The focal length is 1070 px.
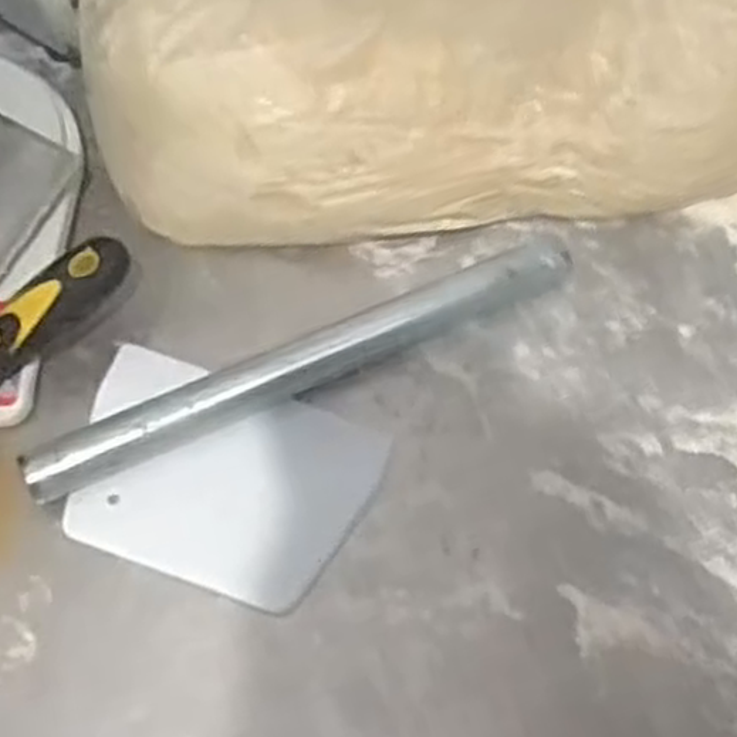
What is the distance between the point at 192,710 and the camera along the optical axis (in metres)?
0.49

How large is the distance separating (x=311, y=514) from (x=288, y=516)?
1.1 centimetres

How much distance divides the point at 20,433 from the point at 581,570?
290mm

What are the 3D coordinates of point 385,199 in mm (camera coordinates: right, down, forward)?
(9, -91, 574)

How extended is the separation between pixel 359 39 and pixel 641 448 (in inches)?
9.92

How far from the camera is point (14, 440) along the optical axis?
1.814 feet

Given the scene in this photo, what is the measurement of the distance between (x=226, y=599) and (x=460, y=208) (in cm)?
24.3

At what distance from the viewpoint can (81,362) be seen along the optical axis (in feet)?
1.88

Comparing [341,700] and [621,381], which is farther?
[621,381]

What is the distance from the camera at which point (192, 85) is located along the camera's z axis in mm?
533

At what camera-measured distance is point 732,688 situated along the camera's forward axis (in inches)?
19.30

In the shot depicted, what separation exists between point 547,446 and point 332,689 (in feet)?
0.52

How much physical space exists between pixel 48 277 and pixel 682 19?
0.36 m

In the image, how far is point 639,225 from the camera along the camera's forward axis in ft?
1.94

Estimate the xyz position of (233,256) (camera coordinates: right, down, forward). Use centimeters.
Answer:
(-7.6, -6.3, 60.5)

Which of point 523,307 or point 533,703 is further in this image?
point 523,307

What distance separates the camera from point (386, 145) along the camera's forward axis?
55.0cm

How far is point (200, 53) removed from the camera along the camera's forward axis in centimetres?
53.6

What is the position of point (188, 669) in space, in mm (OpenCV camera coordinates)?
(-82, 137, 497)

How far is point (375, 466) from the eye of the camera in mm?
532

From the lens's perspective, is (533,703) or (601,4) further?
(601,4)
